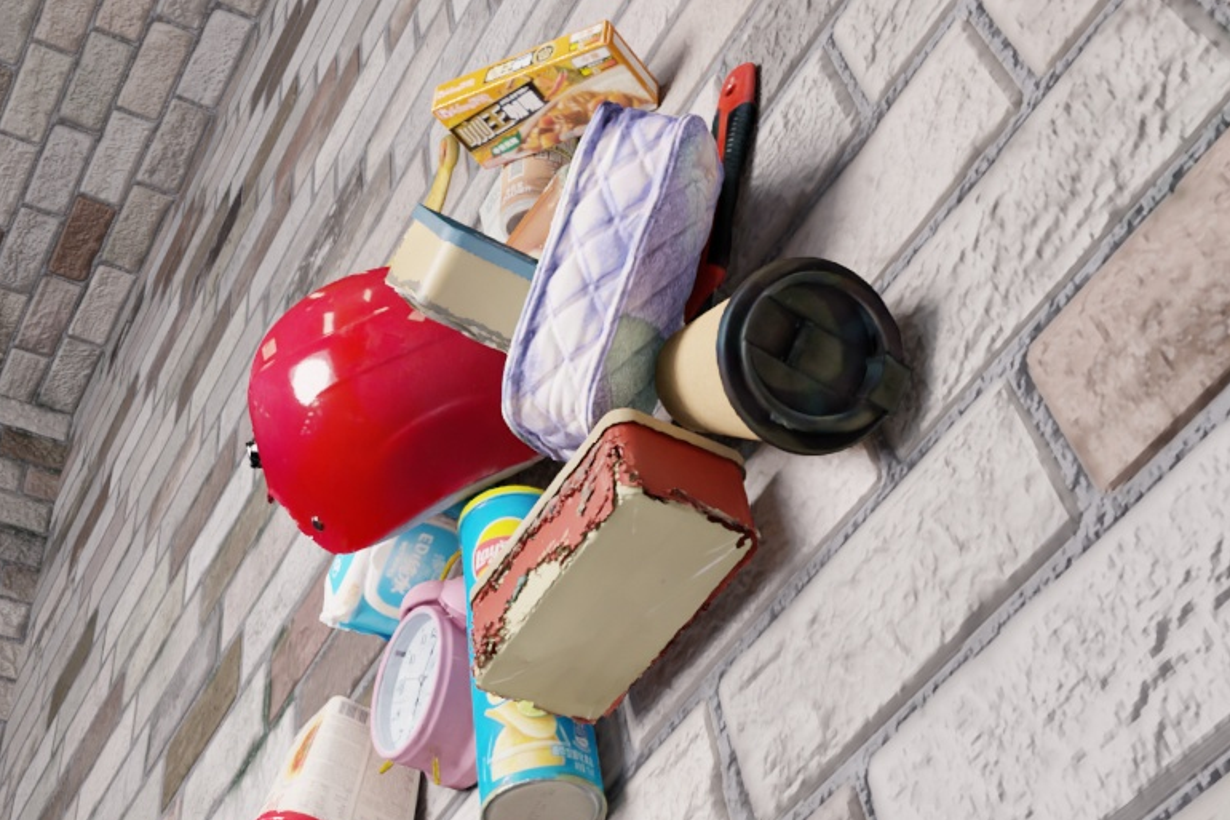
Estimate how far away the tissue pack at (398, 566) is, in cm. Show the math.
Opposite edges: (320, 614), (459, 557)
Real size ≈ 10.9 cm
Apparent size = √((459 − 320)² + (614 − 557)²) = 150 px
Focal length ≈ 1470 px
Distance from the camera = focal length × real size / apparent size = 1470 × 10.9 / 150 = 106.8 cm
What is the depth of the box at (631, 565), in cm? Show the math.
Opposite edges: (711, 440), (504, 698)
Real size ≈ 17.0 cm
Apparent size = √((711 − 504)² + (698 − 440)²) = 331 px
Distance from the camera = focal length × real size / apparent size = 1470 × 17.0 / 331 = 75.5 cm
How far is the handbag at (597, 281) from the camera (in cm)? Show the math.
Opposite edges: (663, 112), (558, 461)
Real size ≈ 20.3 cm
Apparent size = √((663 − 558)² + (461 − 112)²) = 364 px
Distance from the camera = focal length × real size / apparent size = 1470 × 20.3 / 364 = 82.0 cm
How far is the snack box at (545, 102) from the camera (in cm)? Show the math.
Opposite edges: (453, 135), (642, 62)
Real size ≈ 14.7 cm
Apparent size = √((642 − 453)² + (135 − 62)²) = 203 px
Distance from the camera = focal length × real size / apparent size = 1470 × 14.7 / 203 = 106.4 cm
